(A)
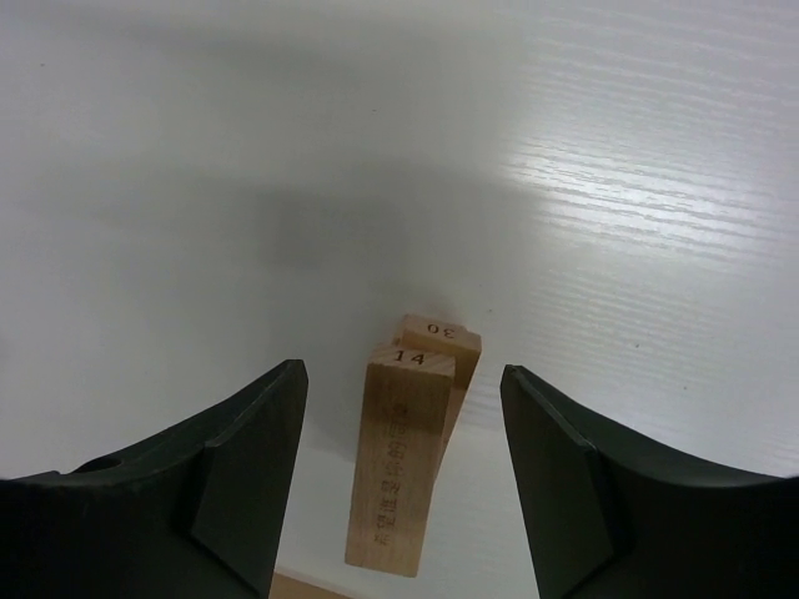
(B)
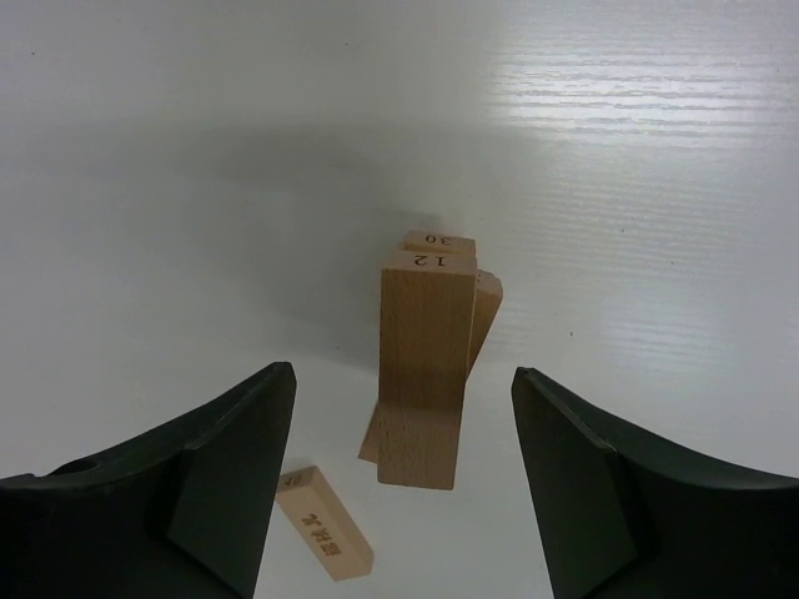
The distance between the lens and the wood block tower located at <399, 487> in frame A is 15 cm.
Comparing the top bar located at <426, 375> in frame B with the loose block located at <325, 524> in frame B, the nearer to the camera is the top bar.
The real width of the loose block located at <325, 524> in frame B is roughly 3 cm.
